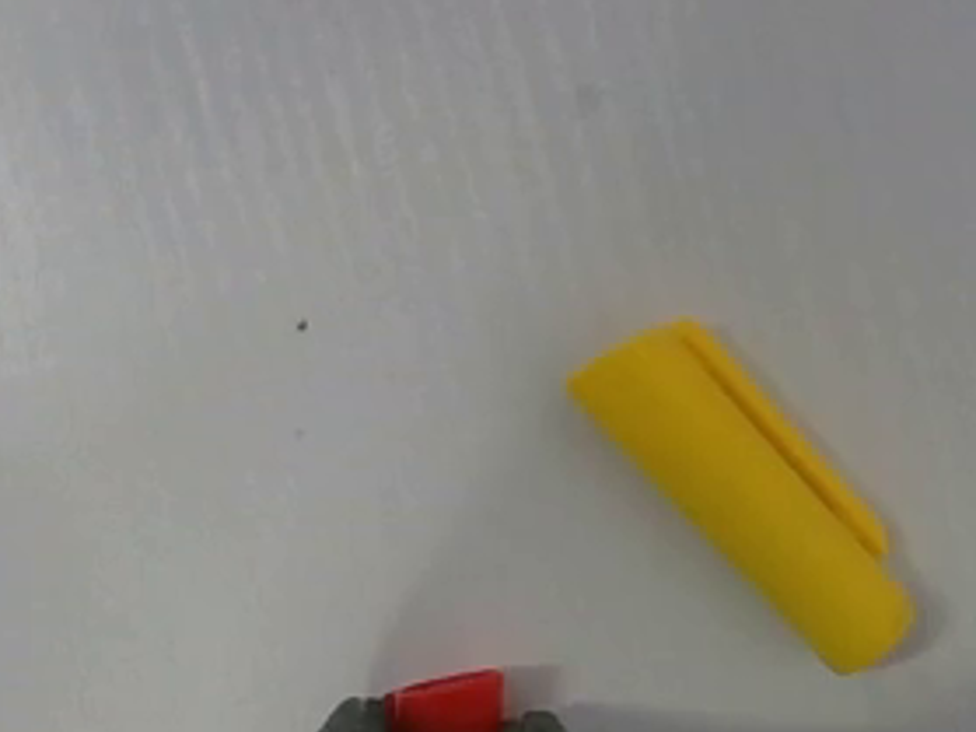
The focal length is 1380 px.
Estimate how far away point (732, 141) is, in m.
0.138
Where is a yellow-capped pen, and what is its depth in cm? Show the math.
Location: (673, 397)
Edges: (623, 345), (902, 640)
Apparent size = sqrt((902 - 623)^2 + (640 - 345)^2) = 406 px
True size: about 4.1 cm
Depth = focal length * true size / apparent size = 1380 * 4.1 / 406 = 13.9 cm
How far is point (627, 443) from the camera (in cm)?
13.8
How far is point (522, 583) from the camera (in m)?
0.148
